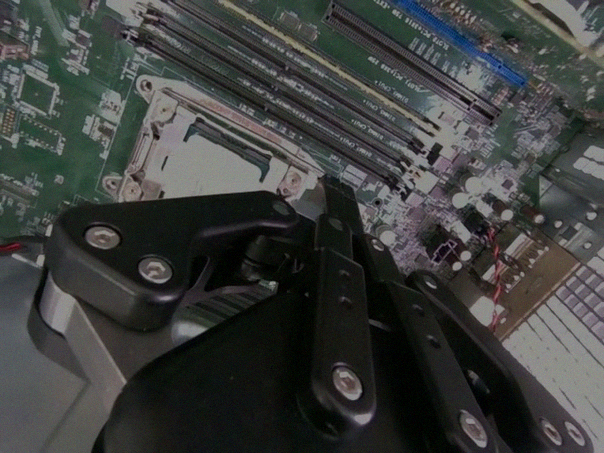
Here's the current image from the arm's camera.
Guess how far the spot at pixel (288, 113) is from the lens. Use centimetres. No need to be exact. 17
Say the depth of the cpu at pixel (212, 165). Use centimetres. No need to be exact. 18
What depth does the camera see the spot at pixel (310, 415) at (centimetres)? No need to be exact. 6
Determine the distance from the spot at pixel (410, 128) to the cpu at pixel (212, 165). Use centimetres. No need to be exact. 10
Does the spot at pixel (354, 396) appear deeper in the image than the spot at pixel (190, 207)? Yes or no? No
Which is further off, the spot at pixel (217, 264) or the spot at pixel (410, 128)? spot at pixel (410, 128)
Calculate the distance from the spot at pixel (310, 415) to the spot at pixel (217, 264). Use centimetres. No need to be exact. 5
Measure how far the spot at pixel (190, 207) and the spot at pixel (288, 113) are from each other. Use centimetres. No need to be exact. 10
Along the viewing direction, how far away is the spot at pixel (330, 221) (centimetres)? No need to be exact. 12
